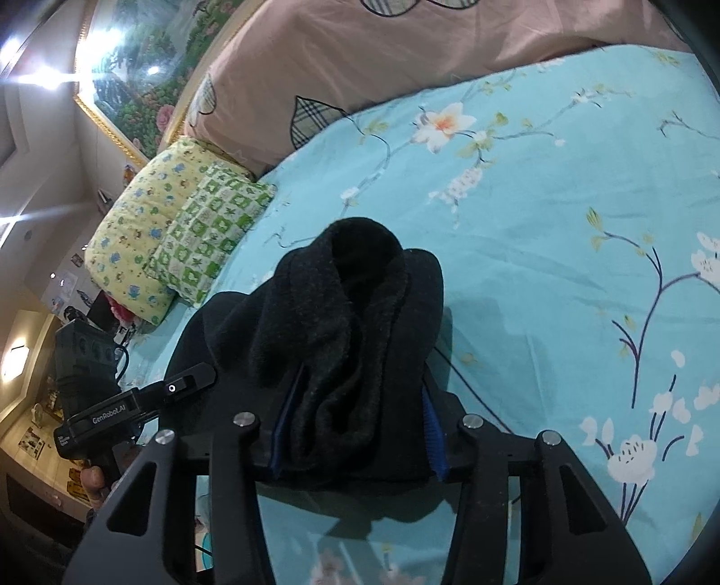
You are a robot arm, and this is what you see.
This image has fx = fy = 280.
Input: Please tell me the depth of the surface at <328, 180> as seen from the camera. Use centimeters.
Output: That's 44.4 centimeters.
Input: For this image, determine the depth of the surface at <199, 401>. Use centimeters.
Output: It's roughly 17.0 centimeters from the lens.
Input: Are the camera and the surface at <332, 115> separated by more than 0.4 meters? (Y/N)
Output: Y.
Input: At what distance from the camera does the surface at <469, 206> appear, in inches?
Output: 8.6 inches, roughly.
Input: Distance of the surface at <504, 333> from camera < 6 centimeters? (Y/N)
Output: N.
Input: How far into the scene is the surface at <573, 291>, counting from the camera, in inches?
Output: Estimated at 4.6 inches.
